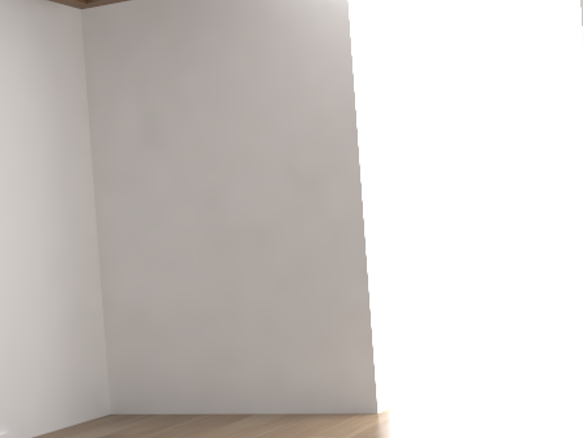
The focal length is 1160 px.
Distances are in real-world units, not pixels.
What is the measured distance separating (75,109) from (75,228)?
0.71 metres

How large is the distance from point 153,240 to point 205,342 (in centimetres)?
68

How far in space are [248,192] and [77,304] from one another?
1.20 m

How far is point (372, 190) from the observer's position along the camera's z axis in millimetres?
6428

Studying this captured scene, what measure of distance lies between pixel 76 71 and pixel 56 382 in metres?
1.84

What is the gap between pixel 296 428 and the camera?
5931 mm

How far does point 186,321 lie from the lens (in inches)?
264

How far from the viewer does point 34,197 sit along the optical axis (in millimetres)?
6397

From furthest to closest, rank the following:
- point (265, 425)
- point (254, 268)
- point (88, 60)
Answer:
point (88, 60) → point (254, 268) → point (265, 425)

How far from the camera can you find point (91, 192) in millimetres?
6918

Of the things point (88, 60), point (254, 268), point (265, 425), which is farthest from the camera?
point (88, 60)

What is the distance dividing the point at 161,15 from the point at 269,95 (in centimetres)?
84

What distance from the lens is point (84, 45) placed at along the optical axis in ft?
22.9

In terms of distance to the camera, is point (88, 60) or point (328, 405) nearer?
point (328, 405)

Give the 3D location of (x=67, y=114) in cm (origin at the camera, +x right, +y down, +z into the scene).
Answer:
(-131, -61, 676)

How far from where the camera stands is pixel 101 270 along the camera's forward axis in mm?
6939

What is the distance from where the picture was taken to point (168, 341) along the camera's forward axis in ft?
22.2

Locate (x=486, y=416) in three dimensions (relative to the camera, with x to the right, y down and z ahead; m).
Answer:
(0.99, 1.00, 5.91)

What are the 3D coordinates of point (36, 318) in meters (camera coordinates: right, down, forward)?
(-1.40, 0.54, 6.32)

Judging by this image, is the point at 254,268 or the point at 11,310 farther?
the point at 254,268

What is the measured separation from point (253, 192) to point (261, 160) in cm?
18

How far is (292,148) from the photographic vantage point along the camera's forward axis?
21.1ft

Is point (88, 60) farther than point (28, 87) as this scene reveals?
Yes
